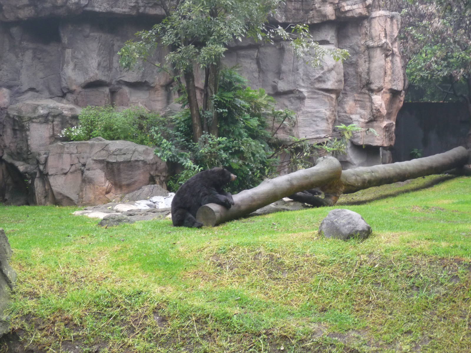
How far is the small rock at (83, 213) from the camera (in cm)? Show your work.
Edge pixels: (72, 212), (91, 213)
True size ≈ 36.7 cm
Apparent size = √((91 - 72)² + (213 - 212)²) = 19 px
Focal length ≈ 790 px
Distance from the camera = focal length · true size / apparent size = 790 · 36.7 / 19 = 1525.9 cm
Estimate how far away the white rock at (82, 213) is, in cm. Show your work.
Edge pixels: (72, 212), (91, 212)
True size ≈ 37.5 cm
Apparent size = 91 - 72 = 19 px
Distance from the camera = focal length · true size / apparent size = 790 · 37.5 / 19 = 1559.2 cm
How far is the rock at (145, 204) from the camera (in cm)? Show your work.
Edge pixels: (133, 204), (154, 204)
True size ≈ 41.3 cm
Apparent size = 154 - 133 = 21 px
Distance from the camera = focal length · true size / apparent size = 790 · 41.3 / 21 = 1553.7 cm
